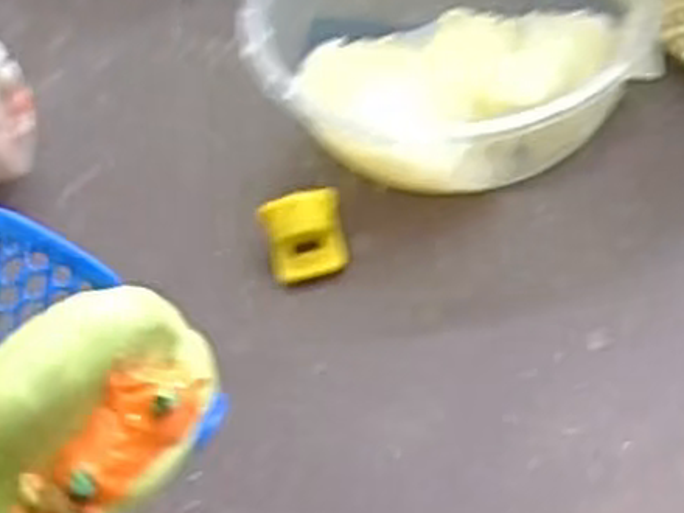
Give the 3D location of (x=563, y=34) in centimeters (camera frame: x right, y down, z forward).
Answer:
(5.8, -5.8, 29.2)

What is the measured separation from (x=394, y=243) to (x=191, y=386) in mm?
94

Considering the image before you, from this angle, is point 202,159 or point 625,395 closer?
point 625,395

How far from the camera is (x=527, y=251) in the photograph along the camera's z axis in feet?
0.906

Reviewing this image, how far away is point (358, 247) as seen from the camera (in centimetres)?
28.4

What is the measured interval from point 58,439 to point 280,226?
0.321 ft

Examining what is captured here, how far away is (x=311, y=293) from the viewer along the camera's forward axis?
279mm

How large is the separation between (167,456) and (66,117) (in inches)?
6.37

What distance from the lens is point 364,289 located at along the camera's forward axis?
27.7cm

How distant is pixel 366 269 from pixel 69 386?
10.6 centimetres

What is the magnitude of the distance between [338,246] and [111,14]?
0.127 m

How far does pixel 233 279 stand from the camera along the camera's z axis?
28.6cm

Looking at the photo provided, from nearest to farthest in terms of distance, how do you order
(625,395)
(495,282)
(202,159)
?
(625,395)
(495,282)
(202,159)

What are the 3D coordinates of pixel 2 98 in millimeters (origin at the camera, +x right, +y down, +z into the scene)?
(-84, -39, 299)

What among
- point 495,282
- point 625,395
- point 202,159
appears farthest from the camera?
point 202,159

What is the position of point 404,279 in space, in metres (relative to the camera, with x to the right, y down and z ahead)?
(0.016, 0.006, 0.277)

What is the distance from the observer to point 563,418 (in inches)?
9.59

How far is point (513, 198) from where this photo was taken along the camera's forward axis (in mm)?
287

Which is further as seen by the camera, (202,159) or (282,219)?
(202,159)

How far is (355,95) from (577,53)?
59mm

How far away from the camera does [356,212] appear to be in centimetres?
29.2

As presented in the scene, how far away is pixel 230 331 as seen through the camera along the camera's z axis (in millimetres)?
274

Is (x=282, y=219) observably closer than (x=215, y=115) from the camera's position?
Yes
